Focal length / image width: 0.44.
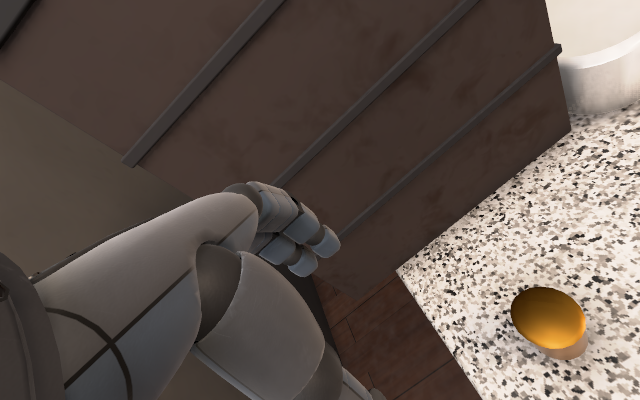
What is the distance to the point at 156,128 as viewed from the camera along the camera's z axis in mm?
255

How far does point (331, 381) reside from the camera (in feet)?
0.256

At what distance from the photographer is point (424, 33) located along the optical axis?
0.921 feet

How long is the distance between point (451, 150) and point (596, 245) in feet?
0.606

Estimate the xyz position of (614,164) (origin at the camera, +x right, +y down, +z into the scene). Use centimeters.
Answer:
(35.6, -4.3, 35.4)

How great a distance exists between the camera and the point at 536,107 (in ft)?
1.209

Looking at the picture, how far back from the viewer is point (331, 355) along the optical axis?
0.085 m

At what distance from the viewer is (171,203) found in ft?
3.957

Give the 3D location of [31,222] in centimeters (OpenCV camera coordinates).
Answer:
(-69.8, 5.4, 70.7)

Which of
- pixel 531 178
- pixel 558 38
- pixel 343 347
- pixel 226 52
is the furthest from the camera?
pixel 343 347

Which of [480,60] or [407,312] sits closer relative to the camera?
[480,60]

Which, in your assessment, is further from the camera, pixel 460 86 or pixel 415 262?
pixel 415 262

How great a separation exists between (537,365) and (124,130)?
456 millimetres

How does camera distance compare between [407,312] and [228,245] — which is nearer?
[228,245]

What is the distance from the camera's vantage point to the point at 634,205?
320mm

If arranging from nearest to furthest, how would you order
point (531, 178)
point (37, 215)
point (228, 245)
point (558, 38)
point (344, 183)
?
point (228, 245) → point (344, 183) → point (531, 178) → point (558, 38) → point (37, 215)

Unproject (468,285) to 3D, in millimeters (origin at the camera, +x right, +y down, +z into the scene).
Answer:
(195, 112, 384)

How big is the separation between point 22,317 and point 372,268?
433mm

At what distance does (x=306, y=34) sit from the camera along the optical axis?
9.96 inches

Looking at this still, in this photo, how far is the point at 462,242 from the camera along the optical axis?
1.382 feet

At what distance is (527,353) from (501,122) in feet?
0.870

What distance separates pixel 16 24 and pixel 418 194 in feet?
1.327

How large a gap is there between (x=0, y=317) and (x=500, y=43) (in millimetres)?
399
